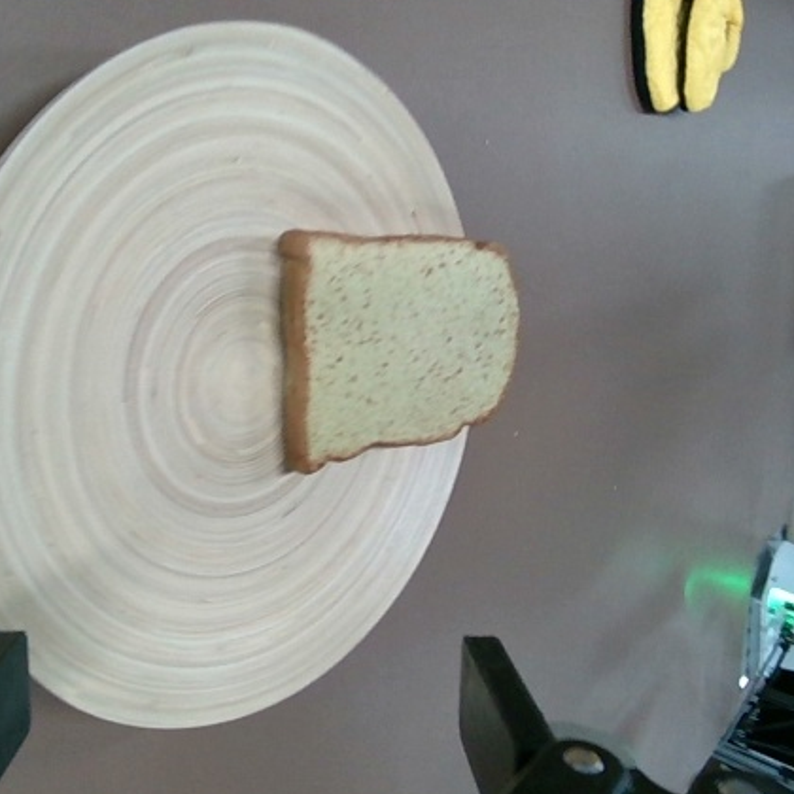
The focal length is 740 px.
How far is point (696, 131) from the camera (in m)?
0.73
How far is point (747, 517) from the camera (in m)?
1.05
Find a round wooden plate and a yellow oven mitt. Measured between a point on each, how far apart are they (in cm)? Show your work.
Round wooden plate: at (118, 405), depth ≈ 29.5 cm
Yellow oven mitt: at (681, 0), depth ≈ 61.4 cm
Offset across the image ≈ 51.7 cm
Depth offset = 61.4 - 29.5 = 31.9 cm
Total distance = √(offset across the image² + depth offset²) = √(51.7² + 31.9²) = 60.7 cm
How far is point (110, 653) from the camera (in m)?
0.29
